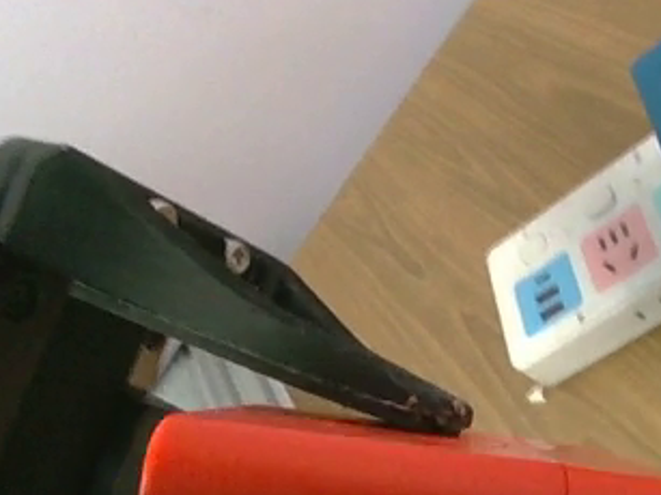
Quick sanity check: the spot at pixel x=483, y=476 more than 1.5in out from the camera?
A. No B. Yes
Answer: B.
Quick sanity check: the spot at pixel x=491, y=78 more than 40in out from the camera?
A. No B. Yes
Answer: A.
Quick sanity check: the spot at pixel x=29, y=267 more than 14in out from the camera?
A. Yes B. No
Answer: B.
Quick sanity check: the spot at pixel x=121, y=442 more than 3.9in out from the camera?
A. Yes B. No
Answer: A.
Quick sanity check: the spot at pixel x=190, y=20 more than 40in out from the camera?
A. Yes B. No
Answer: B.
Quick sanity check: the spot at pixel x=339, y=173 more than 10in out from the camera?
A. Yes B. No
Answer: A.
